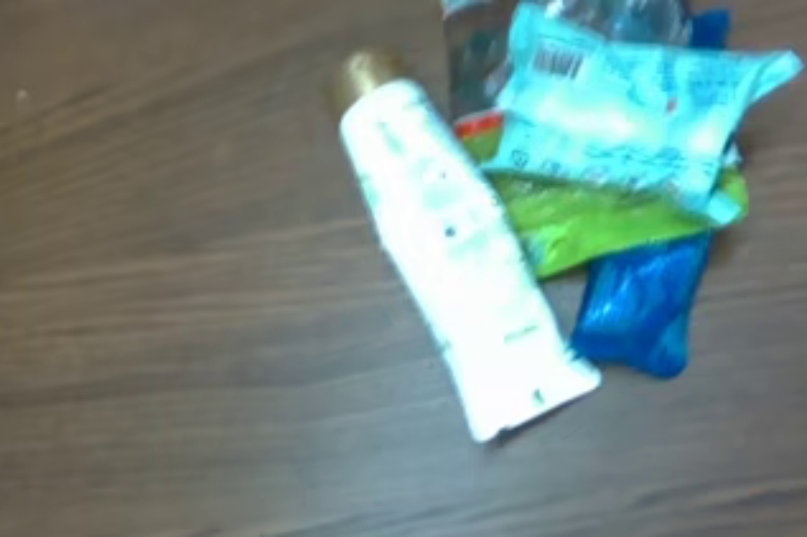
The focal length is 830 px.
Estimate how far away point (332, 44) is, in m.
0.50
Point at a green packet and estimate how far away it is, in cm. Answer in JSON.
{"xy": [581, 222], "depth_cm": 41.5}
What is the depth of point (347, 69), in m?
0.45
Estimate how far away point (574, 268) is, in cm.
43.1
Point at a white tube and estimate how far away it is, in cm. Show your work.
Location: (449, 243)
Edges: (360, 53), (540, 413)
Apparent size = sqrt((540 - 360)**2 + (413 - 53)**2) = 402 px
Real size ~ 20.9 cm
Depth = focal length * real size / apparent size = 830 * 20.9 / 402 = 43.2 cm
